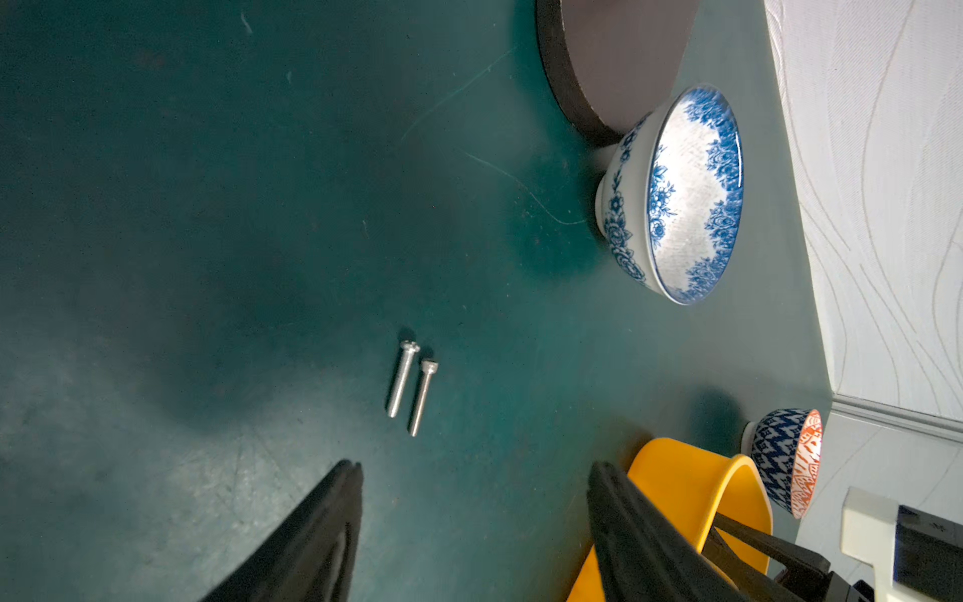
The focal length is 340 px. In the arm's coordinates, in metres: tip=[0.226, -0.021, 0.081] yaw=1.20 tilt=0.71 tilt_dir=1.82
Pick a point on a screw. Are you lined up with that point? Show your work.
Screw: at (409, 347)
Spot straight below the gripper: (390, 401)
Error right in the image ≈ 0.008 m
Error up in the image ≈ 0.023 m
Image right, in the arm's axes = (cos(yaw), sin(yaw)) = (cos(1.20), sin(1.20)) = (0.362, 0.932)
Image up, in the arm's axes = (-sin(yaw), cos(yaw)) = (-0.932, 0.362)
Move = error right · image right + error up · image up = 0.008 · (0.362, 0.932) + 0.023 · (-0.932, 0.362) = (-0.019, 0.016) m
New position = tip + move = (0.226, -0.021) + (-0.019, 0.016) = (0.207, -0.005) m
Length of the move = √((-0.019)² + 0.016²) = 0.025 m
Lined up (within 0.02 m)? 0.025 ≥ 0.02, so no
